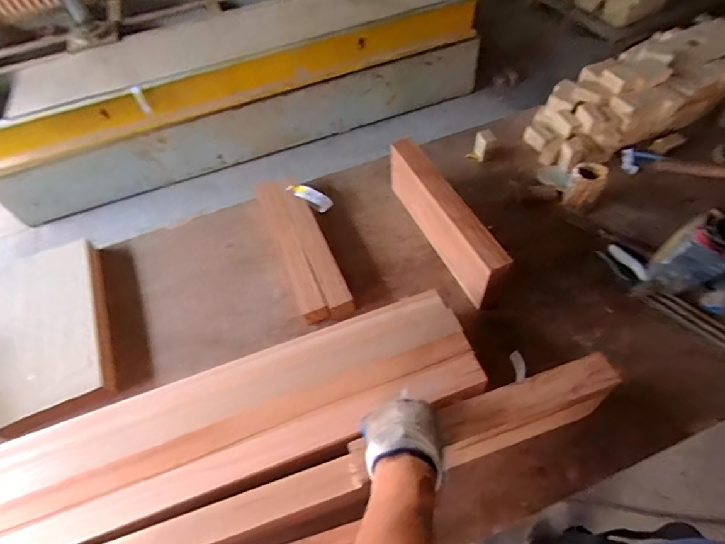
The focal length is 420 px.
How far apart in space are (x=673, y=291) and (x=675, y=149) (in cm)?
60.3

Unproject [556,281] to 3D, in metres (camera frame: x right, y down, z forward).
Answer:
(0.369, 0.017, 0.794)

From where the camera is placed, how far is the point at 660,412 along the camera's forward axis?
26.65 inches

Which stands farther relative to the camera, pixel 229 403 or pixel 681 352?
pixel 681 352

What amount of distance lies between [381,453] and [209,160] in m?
1.79

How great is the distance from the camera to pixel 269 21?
76.03 inches

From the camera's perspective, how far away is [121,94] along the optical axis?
1637 mm

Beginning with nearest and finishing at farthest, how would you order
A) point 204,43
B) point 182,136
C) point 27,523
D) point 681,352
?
1. point 27,523
2. point 681,352
3. point 182,136
4. point 204,43

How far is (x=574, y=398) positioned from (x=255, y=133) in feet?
5.72

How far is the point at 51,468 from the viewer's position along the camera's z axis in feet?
1.90

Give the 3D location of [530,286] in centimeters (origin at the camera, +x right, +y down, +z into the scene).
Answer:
(32.1, 2.8, 79.3)

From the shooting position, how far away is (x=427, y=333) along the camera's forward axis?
0.68 metres

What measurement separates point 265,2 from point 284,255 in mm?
1600

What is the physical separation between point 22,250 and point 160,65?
104.4cm

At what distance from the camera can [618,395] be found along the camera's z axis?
0.68 m

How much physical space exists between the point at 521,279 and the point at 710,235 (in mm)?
386

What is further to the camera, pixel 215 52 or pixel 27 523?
pixel 215 52

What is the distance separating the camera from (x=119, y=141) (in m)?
1.76

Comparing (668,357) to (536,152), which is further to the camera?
(536,152)

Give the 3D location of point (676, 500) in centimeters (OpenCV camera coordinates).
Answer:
(86.8, 63.3, 115.2)

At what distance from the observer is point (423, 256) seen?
0.84 meters

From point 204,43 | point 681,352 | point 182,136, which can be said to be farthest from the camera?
point 204,43

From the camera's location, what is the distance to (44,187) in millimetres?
1770
